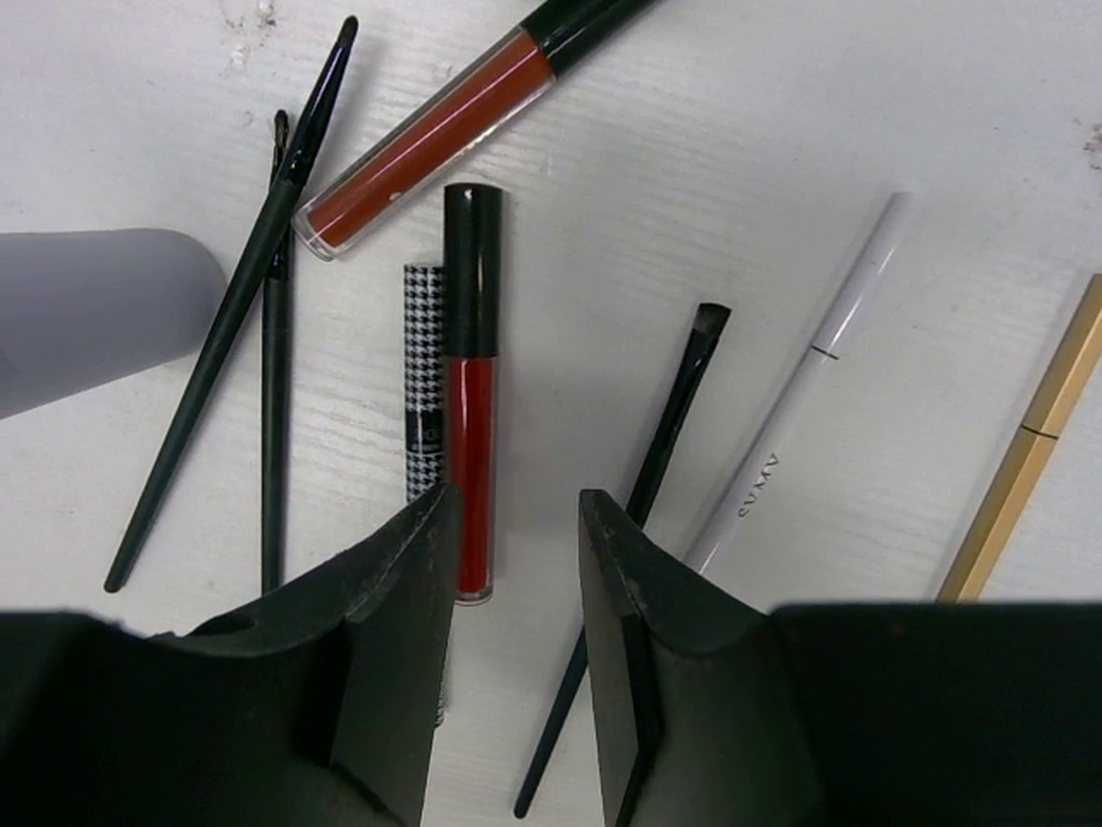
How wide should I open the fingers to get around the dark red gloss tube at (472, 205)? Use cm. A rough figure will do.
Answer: Around 1 centimeter, I'd say.
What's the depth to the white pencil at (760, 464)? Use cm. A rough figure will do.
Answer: Maybe 17 centimeters.
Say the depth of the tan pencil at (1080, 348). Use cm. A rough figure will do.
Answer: That's 16 centimeters.
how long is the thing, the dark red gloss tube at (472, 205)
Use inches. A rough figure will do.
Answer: I'd put the dark red gloss tube at (472, 205) at 4 inches.
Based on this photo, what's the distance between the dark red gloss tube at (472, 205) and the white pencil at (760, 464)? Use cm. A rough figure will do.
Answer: Around 10 centimeters, point to point.
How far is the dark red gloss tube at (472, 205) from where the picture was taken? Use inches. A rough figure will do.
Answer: Somewhere near 6 inches.
